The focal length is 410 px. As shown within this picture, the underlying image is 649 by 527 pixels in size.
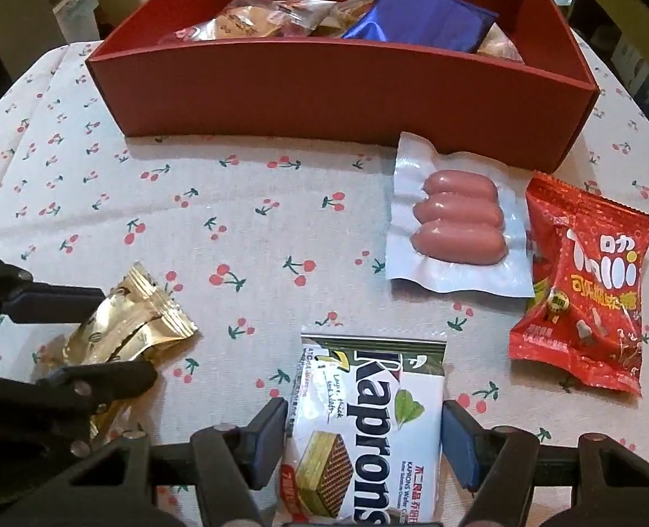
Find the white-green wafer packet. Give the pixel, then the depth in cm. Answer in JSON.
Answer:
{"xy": [367, 427], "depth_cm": 12.7}

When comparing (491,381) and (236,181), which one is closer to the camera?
(491,381)

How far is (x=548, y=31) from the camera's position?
0.216 meters

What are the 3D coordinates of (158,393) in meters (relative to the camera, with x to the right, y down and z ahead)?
(-0.075, 0.055, 0.167)

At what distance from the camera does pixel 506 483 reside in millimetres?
63

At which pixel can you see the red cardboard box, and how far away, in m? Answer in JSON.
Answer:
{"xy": [336, 89], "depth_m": 0.201}

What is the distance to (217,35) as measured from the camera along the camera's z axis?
9.12 inches

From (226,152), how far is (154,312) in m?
0.107

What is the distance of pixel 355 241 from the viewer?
0.656 ft

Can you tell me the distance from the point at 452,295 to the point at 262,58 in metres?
0.150

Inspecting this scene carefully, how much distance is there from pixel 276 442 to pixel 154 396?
7.8 cm

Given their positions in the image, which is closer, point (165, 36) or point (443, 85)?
point (443, 85)

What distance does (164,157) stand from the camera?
0.239m

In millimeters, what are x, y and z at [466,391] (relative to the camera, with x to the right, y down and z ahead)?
(59, 53, 159)

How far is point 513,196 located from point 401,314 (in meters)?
0.093

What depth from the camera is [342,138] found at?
0.233 m

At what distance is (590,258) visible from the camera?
0.170m

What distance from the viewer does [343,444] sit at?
125 millimetres
